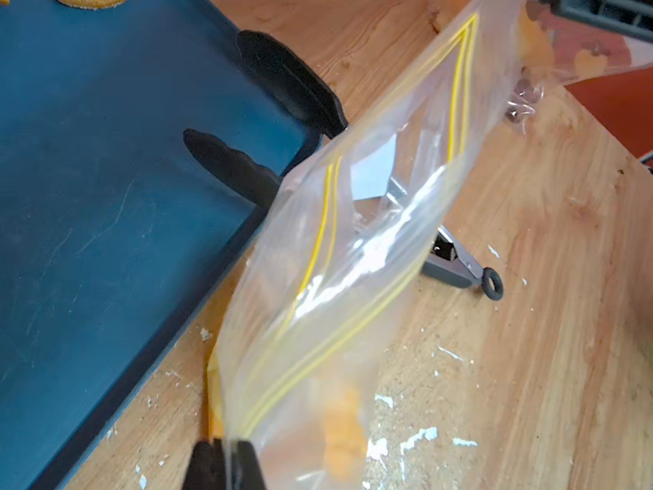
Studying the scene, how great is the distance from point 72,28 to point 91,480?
24.6cm

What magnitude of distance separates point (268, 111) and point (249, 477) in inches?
10.26

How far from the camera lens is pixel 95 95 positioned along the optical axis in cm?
23.4

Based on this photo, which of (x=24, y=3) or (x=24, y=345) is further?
(x=24, y=3)

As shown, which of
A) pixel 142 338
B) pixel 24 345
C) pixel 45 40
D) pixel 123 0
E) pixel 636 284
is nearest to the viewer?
pixel 24 345

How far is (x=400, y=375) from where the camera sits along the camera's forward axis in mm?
292

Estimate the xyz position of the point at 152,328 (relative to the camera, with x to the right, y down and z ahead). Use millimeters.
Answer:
(-90, 41, 211)

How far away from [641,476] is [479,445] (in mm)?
151

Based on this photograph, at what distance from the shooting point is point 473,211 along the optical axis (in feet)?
1.292

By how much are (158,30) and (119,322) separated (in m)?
0.195

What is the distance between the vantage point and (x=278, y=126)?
30.6 centimetres

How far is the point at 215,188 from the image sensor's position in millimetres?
259

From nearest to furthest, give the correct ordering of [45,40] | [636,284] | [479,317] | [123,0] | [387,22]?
[45,40] → [123,0] → [479,317] → [387,22] → [636,284]

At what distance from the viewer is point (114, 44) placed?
0.254m

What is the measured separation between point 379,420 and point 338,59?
0.882 feet

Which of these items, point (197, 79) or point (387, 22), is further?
point (387, 22)

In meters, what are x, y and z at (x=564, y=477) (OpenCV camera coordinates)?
(0.152, 0.144, 0.338)

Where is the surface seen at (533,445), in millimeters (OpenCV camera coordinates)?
(132, 124, 333)

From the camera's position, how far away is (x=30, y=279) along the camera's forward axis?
0.604ft

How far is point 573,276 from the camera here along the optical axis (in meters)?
0.431

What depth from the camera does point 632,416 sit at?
15.77 inches

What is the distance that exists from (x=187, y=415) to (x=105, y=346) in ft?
0.173

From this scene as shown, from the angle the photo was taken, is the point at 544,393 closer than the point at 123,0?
No
